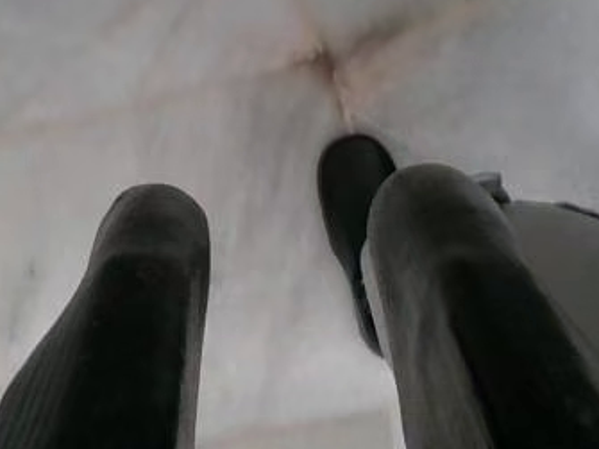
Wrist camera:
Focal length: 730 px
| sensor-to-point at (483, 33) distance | 613 millimeters. |
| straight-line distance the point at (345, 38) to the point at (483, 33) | 115 millimeters. |
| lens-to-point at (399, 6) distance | 609 millimeters. |
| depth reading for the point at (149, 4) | 605 millimeters. |
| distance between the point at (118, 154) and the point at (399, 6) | 273 millimeters. |
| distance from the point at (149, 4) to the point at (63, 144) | 145 millimeters. |
